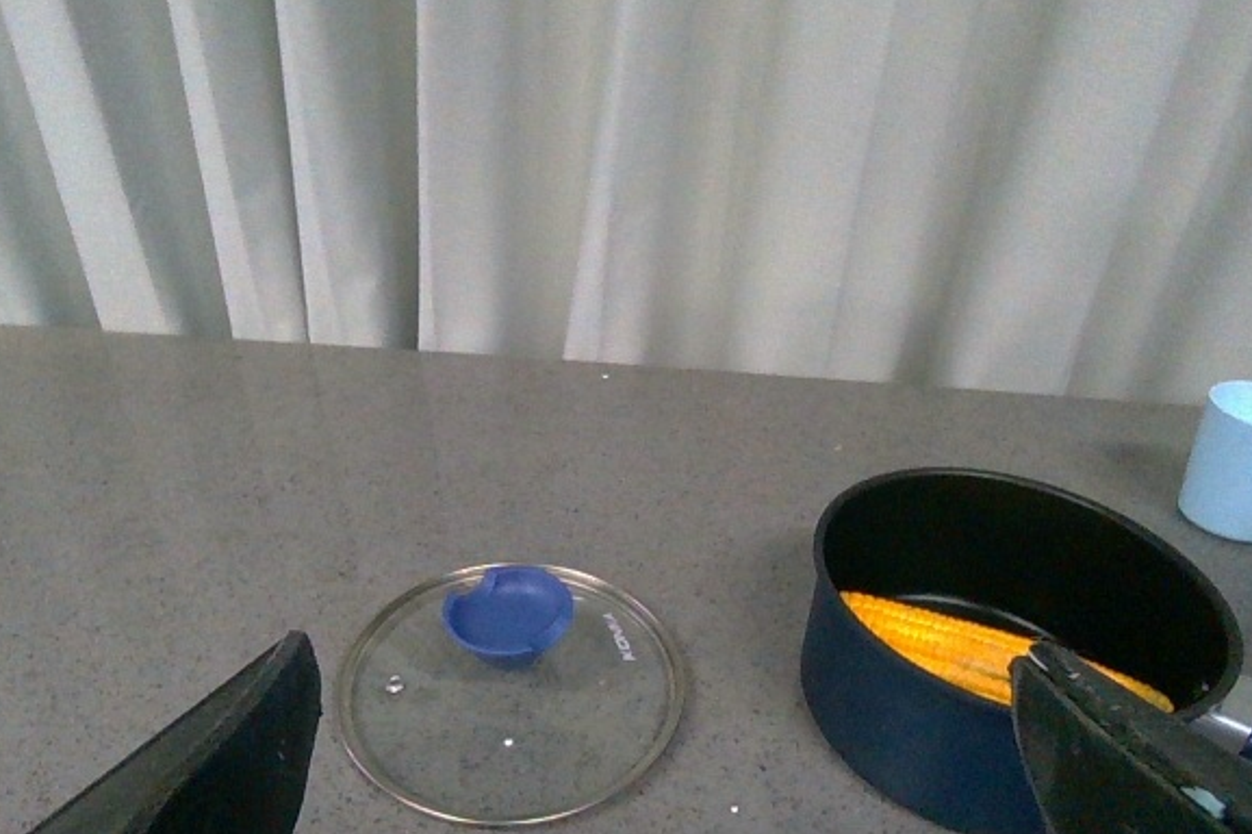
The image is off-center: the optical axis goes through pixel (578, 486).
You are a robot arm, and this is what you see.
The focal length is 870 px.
Identify the lid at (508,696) and give its position relative to the camera as x, y, z in cm, using the axes x right, y down, z forward. -> (-3.3, 10.1, 42.0)
Where is the cup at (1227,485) located with respect to the camera? Answer as x, y, z in cm, with axes x right, y down, z forward. -> (40.1, -0.1, 52.9)
how far is the corn from the camera along each axis (x right, y down, z forward)? give three numbers in cm. -> (17.9, 7.6, 39.6)
